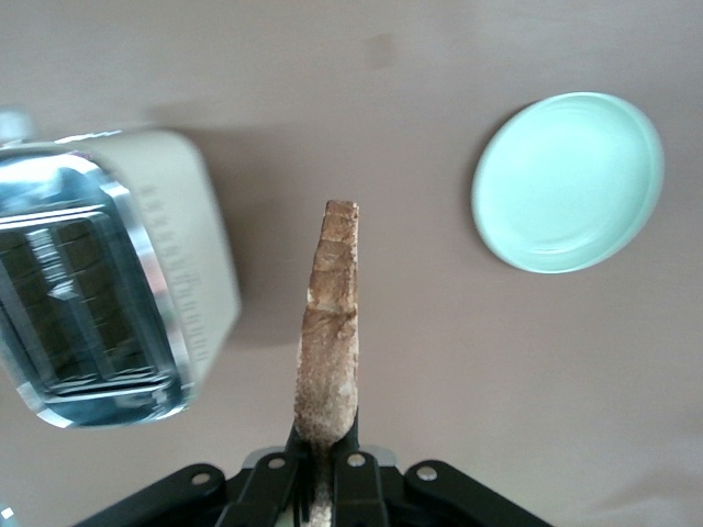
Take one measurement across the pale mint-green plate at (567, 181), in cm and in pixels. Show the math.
Real span ≈ 19.8 cm
Endpoints: (567, 94), (567, 271)
Span in pixels = 271 - 94 = 177 px
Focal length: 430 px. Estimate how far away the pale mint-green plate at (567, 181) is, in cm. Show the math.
Depth = focal length * real span / span in pixels = 430 * 19.8 / 177 = 48.1 cm
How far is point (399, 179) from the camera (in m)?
0.482
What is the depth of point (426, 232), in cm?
50.6
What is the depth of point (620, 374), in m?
0.583
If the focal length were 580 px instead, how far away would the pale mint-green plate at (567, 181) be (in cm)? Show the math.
Depth = focal length * real span / span in pixels = 580 * 19.8 / 177 = 64.9 cm
